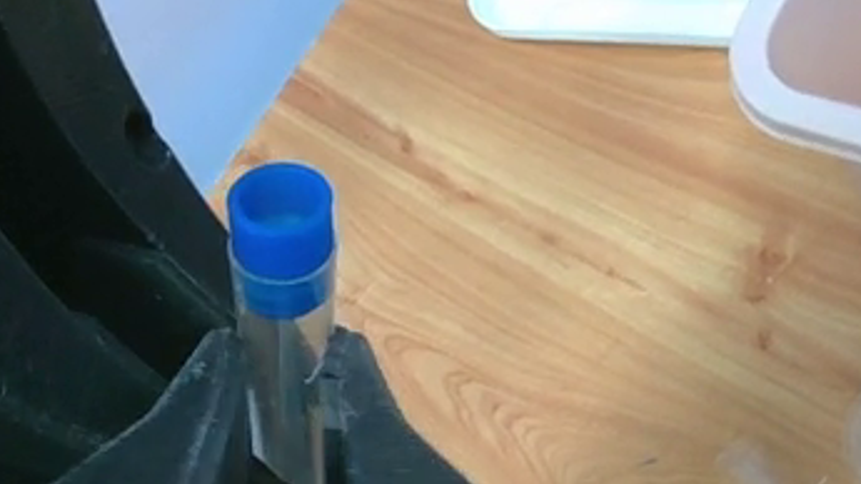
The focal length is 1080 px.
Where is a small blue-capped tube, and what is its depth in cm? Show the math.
Pixel: (280, 203)
Opposite edges: (240, 334), (328, 334)
Span in pixels = 328 - 240 = 88 px
Physical span ~ 1.1 cm
Distance = focal length * physical span / span in pixels = 1080 * 1.1 / 88 = 13.5 cm
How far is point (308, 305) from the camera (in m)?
0.136
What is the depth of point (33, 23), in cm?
14.0
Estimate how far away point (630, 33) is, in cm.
52.9
